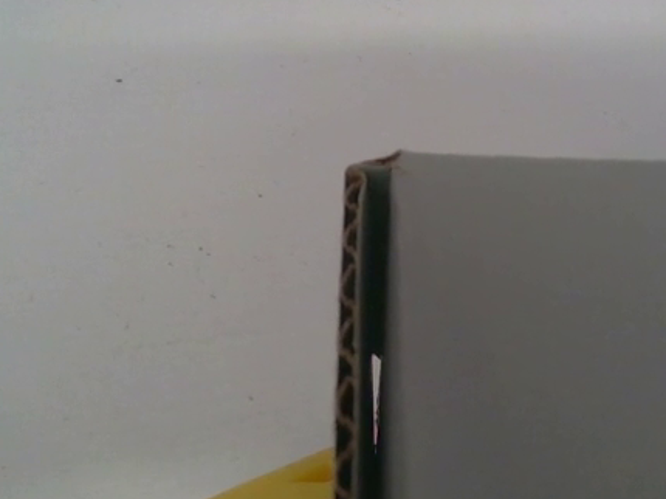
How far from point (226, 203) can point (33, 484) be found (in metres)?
0.101

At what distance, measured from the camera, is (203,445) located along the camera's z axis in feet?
0.592

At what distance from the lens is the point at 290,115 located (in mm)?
223

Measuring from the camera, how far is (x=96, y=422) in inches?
7.06

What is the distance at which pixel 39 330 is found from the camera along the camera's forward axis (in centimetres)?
18.6

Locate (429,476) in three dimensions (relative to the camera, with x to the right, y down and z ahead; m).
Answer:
(0.010, 0.023, 0.062)

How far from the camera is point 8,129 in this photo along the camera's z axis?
8.18 inches

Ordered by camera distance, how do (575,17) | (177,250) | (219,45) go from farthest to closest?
(575,17), (219,45), (177,250)

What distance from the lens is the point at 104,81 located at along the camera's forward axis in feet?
0.717

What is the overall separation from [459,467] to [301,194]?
0.158m

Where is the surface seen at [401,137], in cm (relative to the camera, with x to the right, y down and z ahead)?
(2.6, -4.2, 22.6)

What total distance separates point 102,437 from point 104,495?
1.6 centimetres

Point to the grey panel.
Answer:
(612, 392)

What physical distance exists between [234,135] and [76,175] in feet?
0.178

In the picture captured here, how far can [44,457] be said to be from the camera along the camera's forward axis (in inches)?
6.86

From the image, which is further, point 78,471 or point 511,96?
point 511,96

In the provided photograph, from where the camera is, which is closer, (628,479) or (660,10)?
(628,479)

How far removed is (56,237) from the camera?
0.197 m
